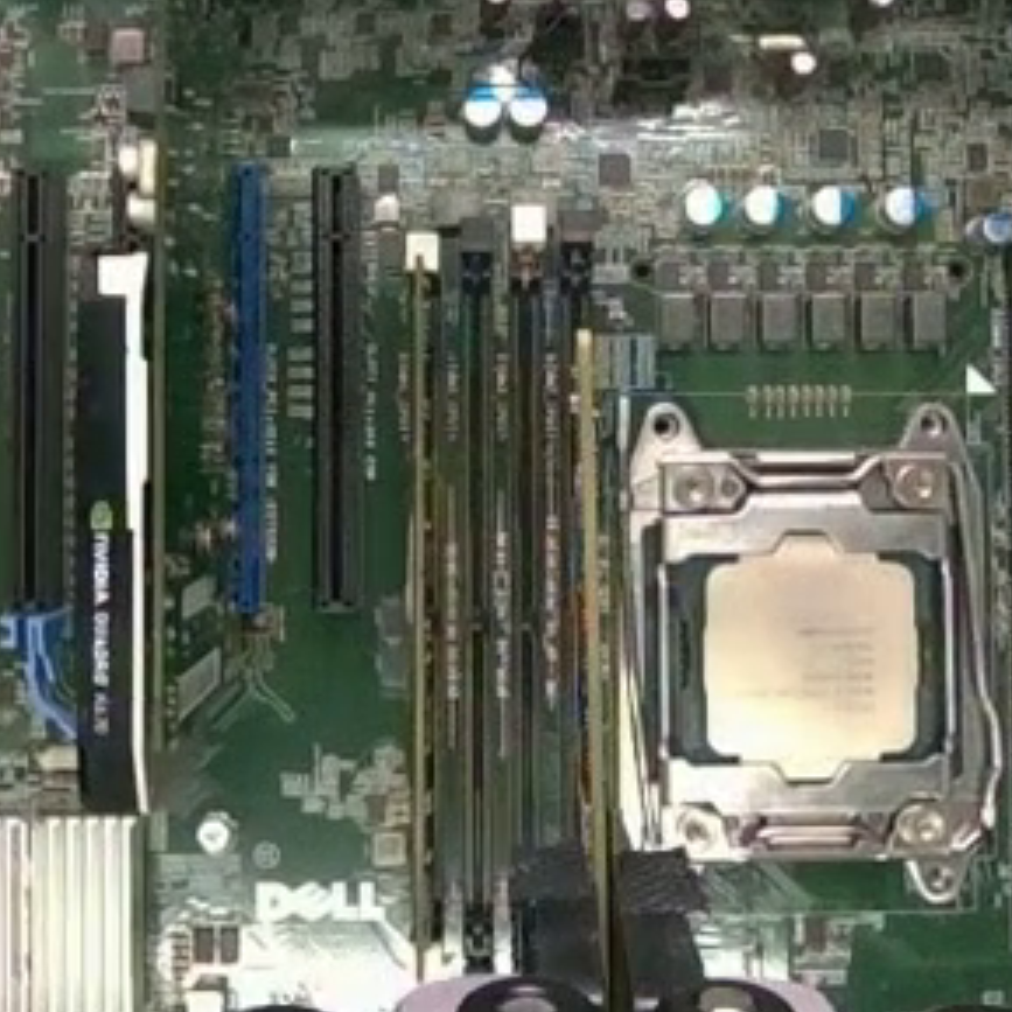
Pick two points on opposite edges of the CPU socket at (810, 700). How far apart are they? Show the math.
Actual size ≈ 8.2 cm
Edges: (810, 453), (810, 856)
Size in pixels = 856 - 453 = 403 px
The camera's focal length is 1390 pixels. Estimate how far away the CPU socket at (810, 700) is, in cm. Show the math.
Depth = focal length · actual size / size in pixels = 1390 · 8.2 / 403 = 28.3 cm
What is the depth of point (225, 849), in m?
0.282
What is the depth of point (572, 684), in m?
0.278
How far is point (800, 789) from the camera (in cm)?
28.0
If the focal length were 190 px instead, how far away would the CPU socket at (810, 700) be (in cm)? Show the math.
Depth = focal length · actual size / size in pixels = 190 · 8.2 / 403 = 3.9 cm
